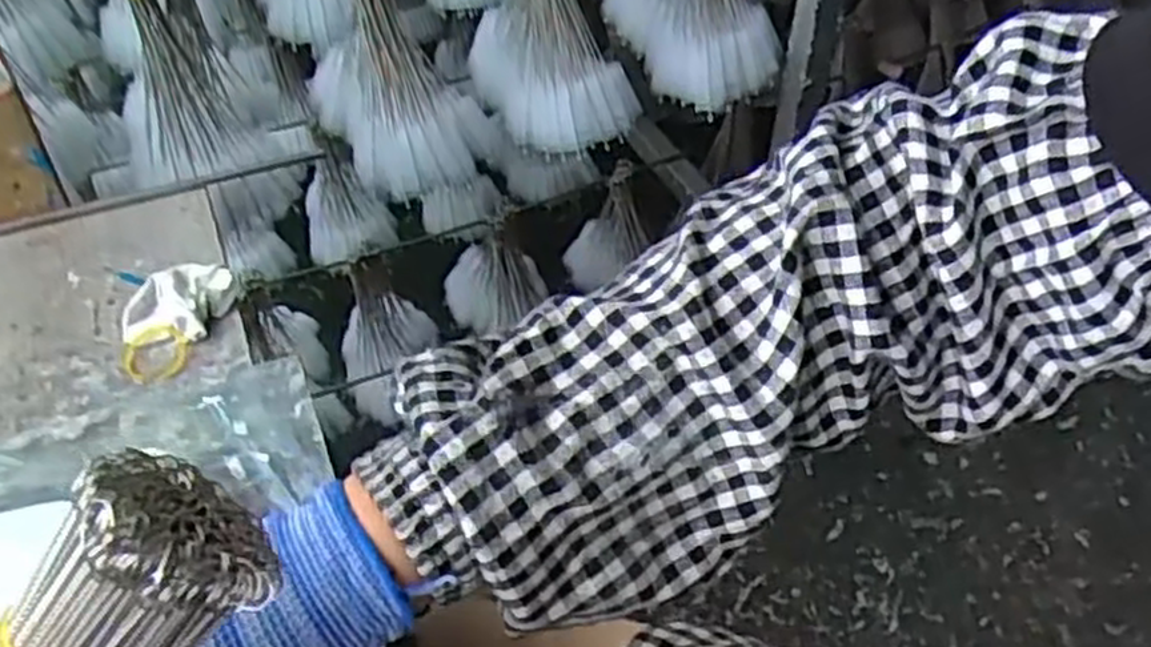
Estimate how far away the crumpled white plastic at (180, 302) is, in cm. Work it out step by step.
Edges: (126, 303), (234, 303)
True span ≈ 5.4 cm
Span in pixels = 234 - 126 = 108 px
Focal length ≈ 1000 px
Distance = focal length × true span / span in pixels = 1000 × 5.4 / 108 = 50.0 cm
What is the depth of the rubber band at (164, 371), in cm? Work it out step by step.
Edges: (122, 353), (190, 353)
True span ≈ 3.3 cm
Span in pixels = 190 - 122 = 68 px
Distance = focal length × true span / span in pixels = 1000 × 3.3 / 68 = 48.5 cm
